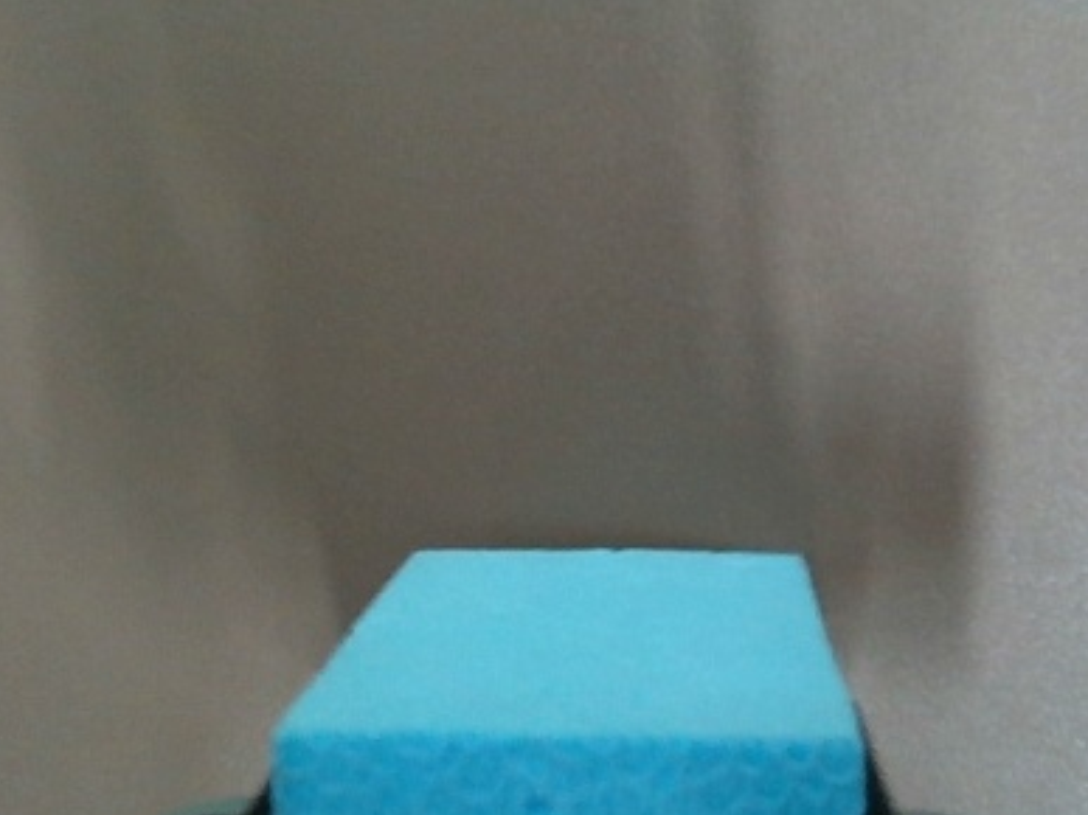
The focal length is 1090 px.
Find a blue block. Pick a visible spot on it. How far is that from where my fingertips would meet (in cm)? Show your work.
Where the fingertips would meet: pixel (592, 781), depth ~ 16.4 cm
Blue block: pixel (569, 779), depth ~ 10.4 cm
Forward = object depth - fingertip depth = 10.4 - 16.4 = -6.0 cm
Right of the fingertips ~ 0.2 cm
Down from the fingertips ~ -2.3 cm
Distance = sqrt(forward**2 + right**2 + down**2) = sqrt((-6.0)**2 + 0.2**2 + (-2.3)**2) = 6.4 cm
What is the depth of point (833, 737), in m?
0.10
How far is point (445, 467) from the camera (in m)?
0.17
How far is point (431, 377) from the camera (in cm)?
16.9
